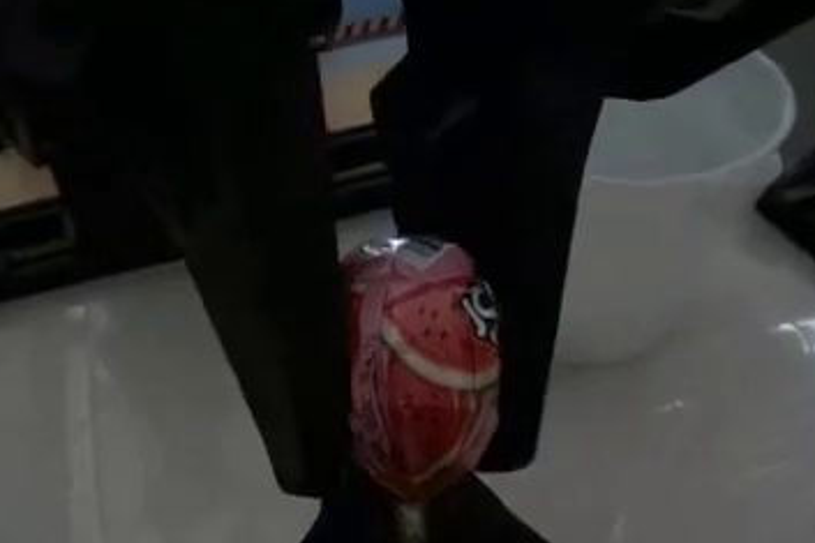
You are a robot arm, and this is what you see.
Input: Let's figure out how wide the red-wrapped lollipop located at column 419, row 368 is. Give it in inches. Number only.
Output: 0.8
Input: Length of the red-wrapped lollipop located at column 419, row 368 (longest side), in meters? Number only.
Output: 0.033
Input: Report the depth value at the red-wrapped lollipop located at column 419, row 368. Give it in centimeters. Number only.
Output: 9.1
